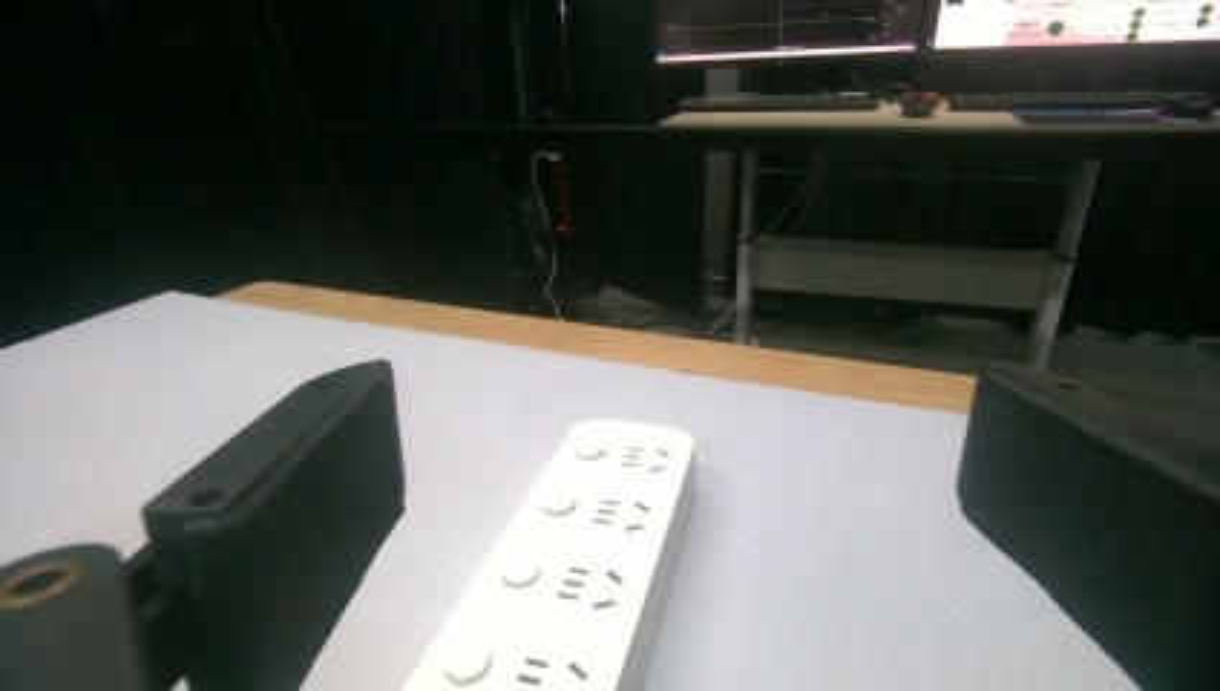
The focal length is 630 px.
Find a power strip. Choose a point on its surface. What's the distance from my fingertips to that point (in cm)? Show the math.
Where the fingertips would meet: pixel (658, 381), depth ~ 11.2 cm
Power strip: pixel (568, 565), depth ~ 25.4 cm
Forward = object depth - fingertip depth = 25.4 - 11.2 = 14.2 cm
Right of the fingertips ~ -2.5 cm
Down from the fingertips ~ 8.3 cm
Total distance = sqrt(forward**2 + right**2 + down**2) = sqrt(14.2**2 + (-2.5)**2 + 8.3**2) = 16.6 cm
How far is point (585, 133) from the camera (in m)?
1.17
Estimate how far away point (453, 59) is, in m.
1.59
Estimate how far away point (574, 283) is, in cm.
229.1
